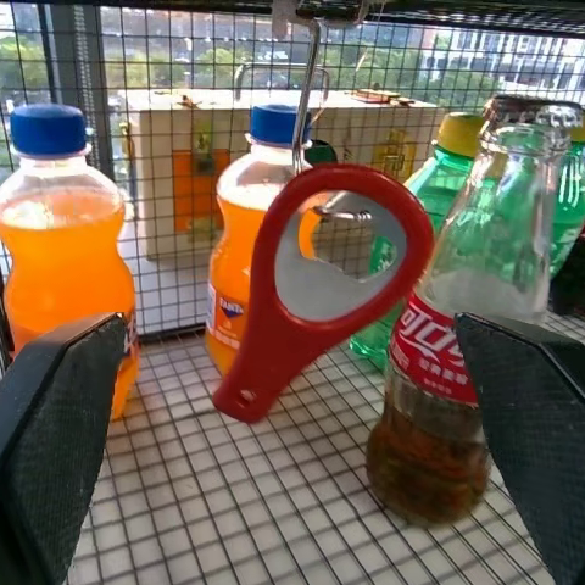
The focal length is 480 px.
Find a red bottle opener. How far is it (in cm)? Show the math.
Location: (306, 305)
Edge pixels: (258, 235), (346, 338)
Size in pixels = √((346 − 258)² + (338 − 235)²) = 135 px
True size ≈ 4.7 cm
Distance from the camera = focal length × true size ÷ size in pixels = 480 × 4.7 ÷ 135 = 16.7 cm
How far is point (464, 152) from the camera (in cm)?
24.5
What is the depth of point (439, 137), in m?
0.256
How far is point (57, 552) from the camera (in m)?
0.067
